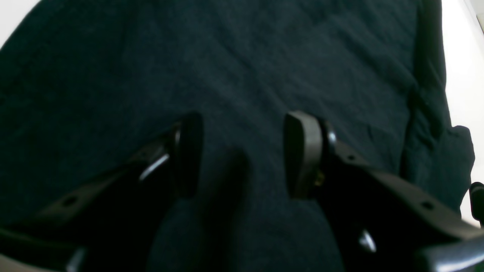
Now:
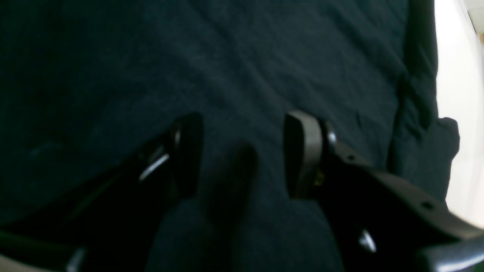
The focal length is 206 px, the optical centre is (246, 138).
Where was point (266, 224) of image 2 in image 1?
[286, 232]
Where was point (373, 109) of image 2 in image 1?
[384, 122]
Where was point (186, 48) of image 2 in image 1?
[214, 79]
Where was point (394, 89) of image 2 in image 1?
[405, 101]
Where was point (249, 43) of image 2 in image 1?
[268, 69]
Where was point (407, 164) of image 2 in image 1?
[419, 173]
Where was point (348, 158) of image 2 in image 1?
on the gripper
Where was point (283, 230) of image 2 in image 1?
[301, 237]
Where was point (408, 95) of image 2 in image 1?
[418, 106]
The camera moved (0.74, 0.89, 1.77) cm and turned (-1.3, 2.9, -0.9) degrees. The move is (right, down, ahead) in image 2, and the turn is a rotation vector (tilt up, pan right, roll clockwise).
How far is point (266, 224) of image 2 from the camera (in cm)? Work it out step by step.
Match in image 1: (286, 232)
Lens distortion: small
Corrected for the turn = (286, 232) rotated by (1.3, -2.9, 0.9) degrees = (274, 226)
Parallax in x = 274 - 266 = 8 px, too small to triangulate
Depth by eye ~ 14.2 cm
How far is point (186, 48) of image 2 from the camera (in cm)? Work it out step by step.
Match in image 1: (214, 79)
Lens distortion: small
Corrected for the turn = (214, 79) rotated by (1.3, -2.9, 0.9) degrees = (204, 73)
Parallax in y = 73 - 48 = 25 px
Pixels from centre = 73 - 138 = -65 px
Depth = (focal length * move down - pixels from centre * move ahead) / parallax = (206 * 0.89 - (-65) * 1.77) / 25 = (183.34 - (-115.05)) / 25 = 298.39 / 25 = 11.9 cm
